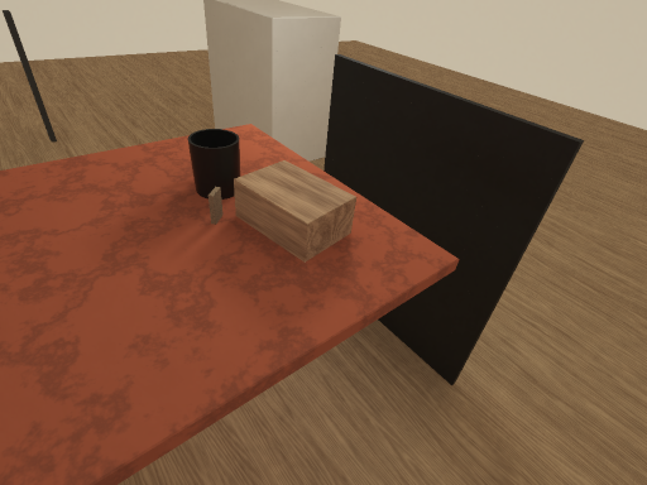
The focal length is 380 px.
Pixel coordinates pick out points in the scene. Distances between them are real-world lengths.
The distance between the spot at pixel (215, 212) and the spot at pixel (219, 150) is 120 mm.
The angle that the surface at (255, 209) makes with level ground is 90°.
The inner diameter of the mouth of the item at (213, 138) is 89 mm.
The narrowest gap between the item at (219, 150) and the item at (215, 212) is 53 mm.
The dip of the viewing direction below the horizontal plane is 38°.
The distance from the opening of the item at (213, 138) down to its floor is 111 mm.
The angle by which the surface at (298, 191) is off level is 0°.
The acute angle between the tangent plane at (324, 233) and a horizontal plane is 90°.
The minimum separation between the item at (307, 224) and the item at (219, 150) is 59 mm.
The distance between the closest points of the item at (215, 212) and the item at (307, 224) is 25 mm.
